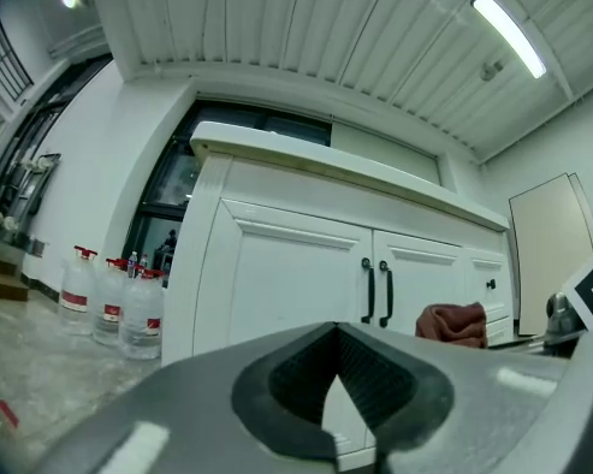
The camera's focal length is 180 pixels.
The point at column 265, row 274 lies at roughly 29.1 cm from the camera.
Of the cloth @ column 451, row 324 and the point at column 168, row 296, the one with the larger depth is the point at column 168, row 296.
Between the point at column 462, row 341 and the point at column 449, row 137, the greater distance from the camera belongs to the point at column 449, row 137.
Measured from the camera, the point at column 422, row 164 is 202.1 cm away.
